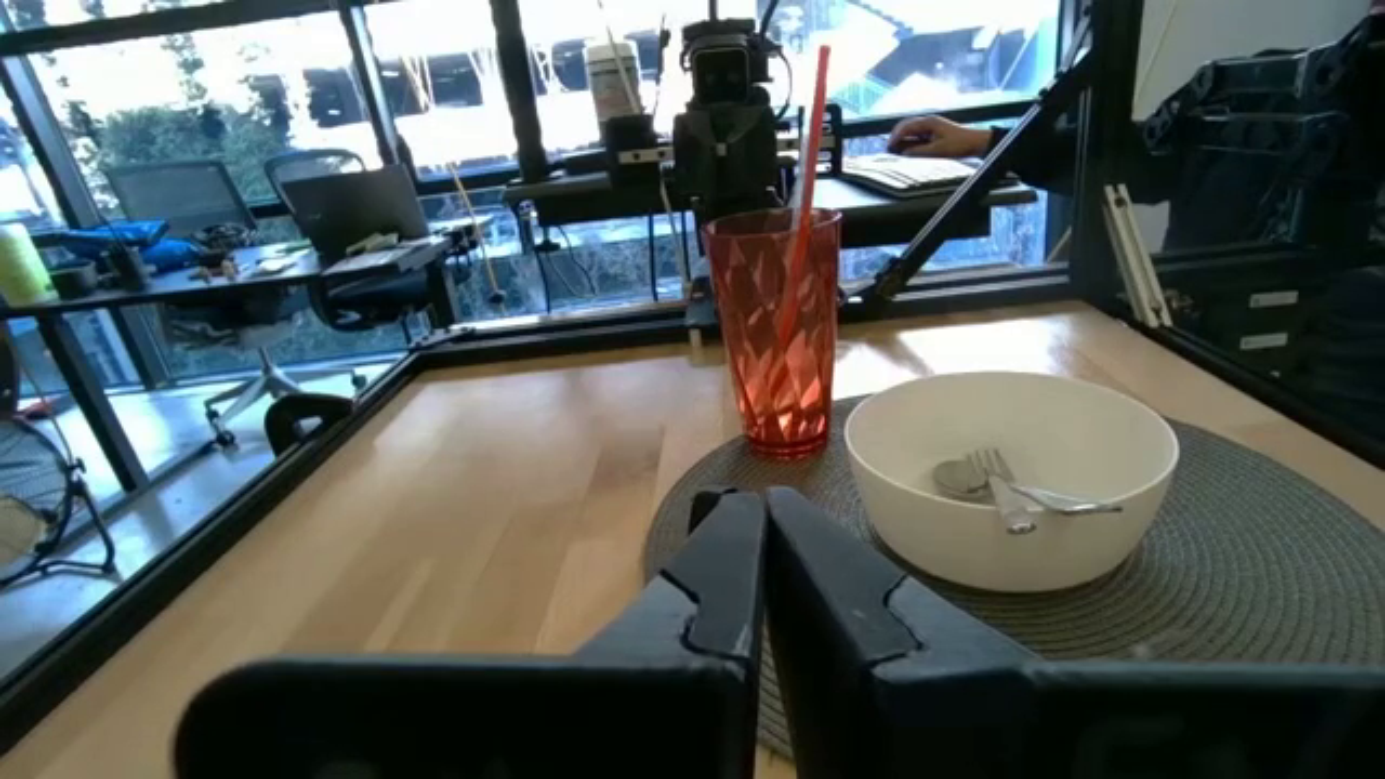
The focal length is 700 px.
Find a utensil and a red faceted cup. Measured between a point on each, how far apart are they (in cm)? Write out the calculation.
Utensil: at (1022, 526), depth ~ 28.1 cm
Red faceted cup: at (782, 342), depth ~ 44.6 cm
Difference in the image plane ~ 11.6 cm
Depth difference = 44.6 - 28.1 = 16.5 cm
Total distance = sqrt(difference in the image plane**2 + depth difference**2) = sqrt(11.6**2 + 16.5**2) = 20.2 cm
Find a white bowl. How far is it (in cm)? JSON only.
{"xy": [1089, 446], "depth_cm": 37.6}
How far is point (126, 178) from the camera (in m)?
2.754
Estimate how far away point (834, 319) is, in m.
0.461
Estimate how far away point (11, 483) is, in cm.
202.8
